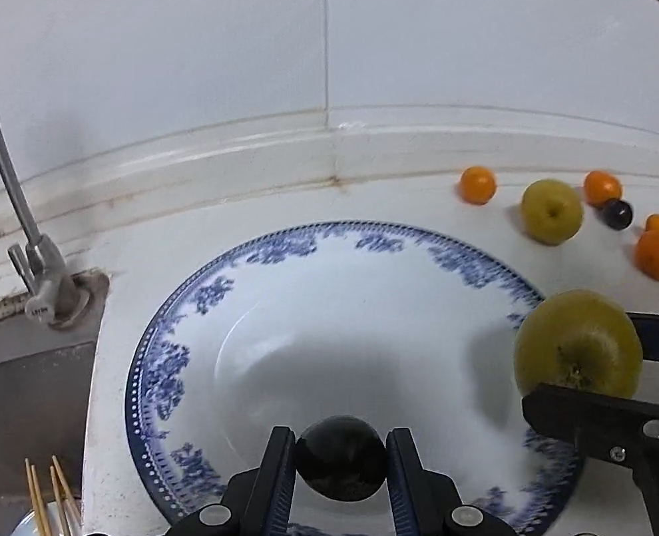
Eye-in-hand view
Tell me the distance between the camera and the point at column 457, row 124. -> About 351 millimeters.
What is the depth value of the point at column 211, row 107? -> About 293 millimeters.
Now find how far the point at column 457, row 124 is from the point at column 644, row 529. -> About 343 millimeters.
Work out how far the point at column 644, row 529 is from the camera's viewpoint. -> About 111 millimeters.
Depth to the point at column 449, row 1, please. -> About 278 millimeters.
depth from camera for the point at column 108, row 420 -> About 166 millimeters.
